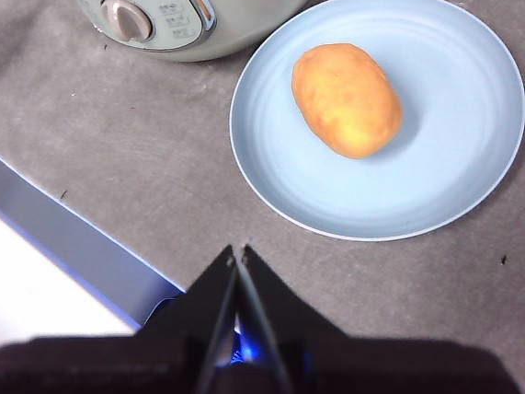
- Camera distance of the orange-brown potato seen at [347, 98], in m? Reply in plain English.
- The orange-brown potato seen at [347, 98] is at a depth of 0.266 m.
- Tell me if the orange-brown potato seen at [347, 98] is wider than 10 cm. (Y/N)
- N
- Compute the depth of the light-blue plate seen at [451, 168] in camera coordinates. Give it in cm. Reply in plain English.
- The light-blue plate seen at [451, 168] lies at roughly 28.4 cm from the camera.
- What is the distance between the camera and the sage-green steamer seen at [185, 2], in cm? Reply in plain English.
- In this image, the depth of the sage-green steamer seen at [185, 2] is roughly 29.3 cm.
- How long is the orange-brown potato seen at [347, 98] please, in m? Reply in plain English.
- From one end to the other, the orange-brown potato seen at [347, 98] is roughly 0.084 m.
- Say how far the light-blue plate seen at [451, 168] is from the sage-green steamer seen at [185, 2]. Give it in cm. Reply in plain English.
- A string stretched from the light-blue plate seen at [451, 168] to the sage-green steamer seen at [185, 2] would measure 21.7 cm.
